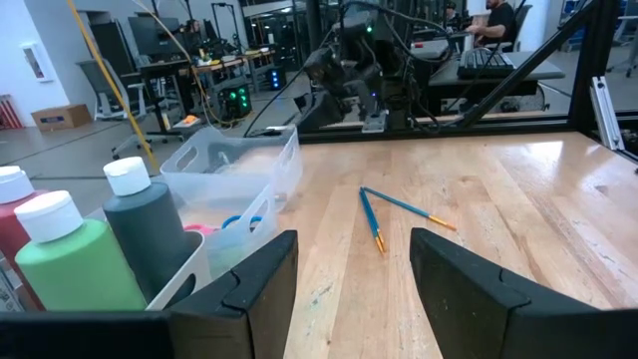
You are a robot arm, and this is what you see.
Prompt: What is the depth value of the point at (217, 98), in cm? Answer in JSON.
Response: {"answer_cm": 461.8}

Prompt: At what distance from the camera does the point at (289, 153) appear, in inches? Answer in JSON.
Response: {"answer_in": 20.1}

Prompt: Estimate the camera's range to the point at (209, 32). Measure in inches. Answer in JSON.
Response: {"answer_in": 184.1}

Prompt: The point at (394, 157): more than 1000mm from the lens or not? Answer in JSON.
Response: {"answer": false}

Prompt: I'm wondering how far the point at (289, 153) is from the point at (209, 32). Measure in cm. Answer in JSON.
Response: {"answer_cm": 494.2}

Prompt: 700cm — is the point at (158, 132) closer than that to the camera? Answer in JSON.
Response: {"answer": true}

